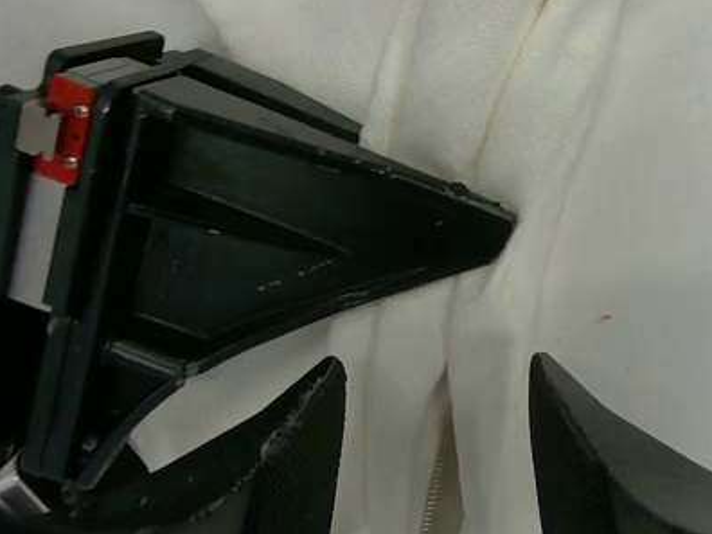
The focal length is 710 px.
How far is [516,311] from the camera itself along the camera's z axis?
16.9 centimetres

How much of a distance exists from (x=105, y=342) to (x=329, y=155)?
0.064 metres

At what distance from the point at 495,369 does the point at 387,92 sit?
2.93 inches

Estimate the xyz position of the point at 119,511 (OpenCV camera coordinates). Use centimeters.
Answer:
(-2.4, 2.5, 7.5)

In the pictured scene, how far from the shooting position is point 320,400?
0.121m

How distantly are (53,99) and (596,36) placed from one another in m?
0.112

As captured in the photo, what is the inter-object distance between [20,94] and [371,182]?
0.221 ft

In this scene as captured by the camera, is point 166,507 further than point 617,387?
No

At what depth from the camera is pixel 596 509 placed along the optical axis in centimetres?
7.6

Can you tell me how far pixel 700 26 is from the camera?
0.143m

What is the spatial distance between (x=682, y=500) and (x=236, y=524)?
4.7cm

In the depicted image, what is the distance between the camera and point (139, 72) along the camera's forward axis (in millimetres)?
153

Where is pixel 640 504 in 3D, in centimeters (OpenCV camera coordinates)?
(3.0, 2.5, 7.0)

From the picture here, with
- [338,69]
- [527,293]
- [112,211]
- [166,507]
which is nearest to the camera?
[166,507]

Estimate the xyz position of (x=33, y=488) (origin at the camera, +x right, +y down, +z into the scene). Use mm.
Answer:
(-89, 62, 205)

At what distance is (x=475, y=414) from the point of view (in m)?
0.176

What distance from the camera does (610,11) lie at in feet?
0.495

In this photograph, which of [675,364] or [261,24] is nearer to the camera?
[675,364]

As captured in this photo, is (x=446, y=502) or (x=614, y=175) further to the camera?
(x=446, y=502)

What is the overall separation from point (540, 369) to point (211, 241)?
7.4 centimetres

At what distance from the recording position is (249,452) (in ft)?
0.312

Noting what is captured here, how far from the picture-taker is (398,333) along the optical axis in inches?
7.17

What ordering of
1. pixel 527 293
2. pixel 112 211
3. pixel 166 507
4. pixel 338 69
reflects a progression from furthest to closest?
pixel 338 69, pixel 527 293, pixel 112 211, pixel 166 507
